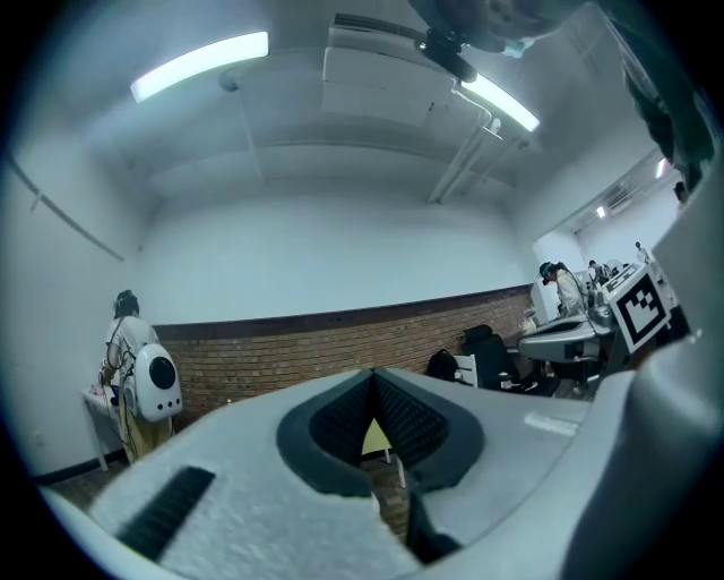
Operator: Now find how far the point at (292, 212) is from the point at (497, 224).
A) 88.3 ft B) 21.0 ft C) 43.0 ft D) 10.2 ft
Robot: D)
Operator: Distance, the point at (336, 256) to the point at (246, 240)?
A) 3.1 ft B) 0.7 ft C) 6.5 ft D) 1.4 ft
Robot: A)
Operator: So which is further, the point at (434, 146) or the point at (246, 240)?
A) the point at (434, 146) B) the point at (246, 240)
Robot: A)
Operator: Compute the depth of the point at (336, 256) in camera coordinates.
A) 5.3 ft B) 3.0 ft
Robot: A)
